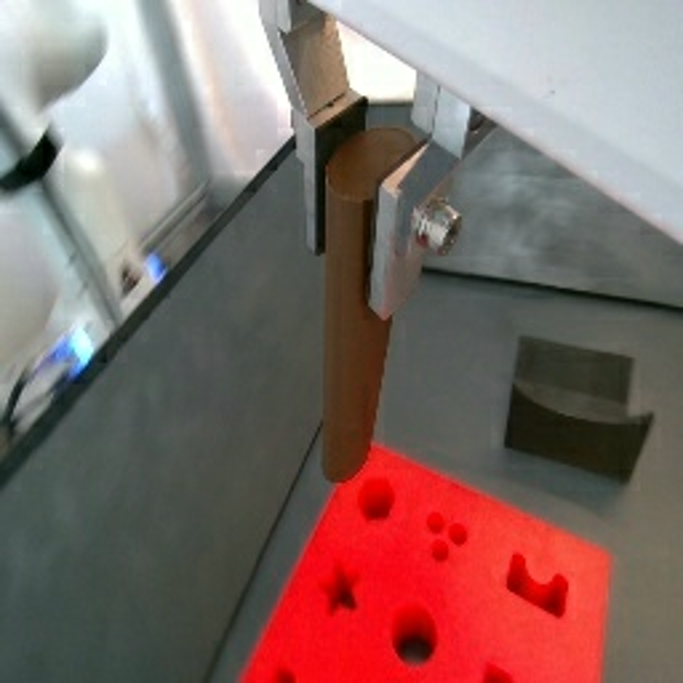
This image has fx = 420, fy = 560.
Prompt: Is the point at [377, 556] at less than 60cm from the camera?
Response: yes

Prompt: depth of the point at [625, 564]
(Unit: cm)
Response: Maybe 37.3cm.

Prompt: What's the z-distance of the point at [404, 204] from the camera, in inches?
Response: Roughly 4.1in from the viewpoint.

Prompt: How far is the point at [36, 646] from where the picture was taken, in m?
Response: About 0.312m from the camera.

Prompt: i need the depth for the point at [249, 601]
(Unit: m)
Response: Roughly 0.409m.

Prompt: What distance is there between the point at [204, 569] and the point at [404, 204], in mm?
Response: Around 373mm.

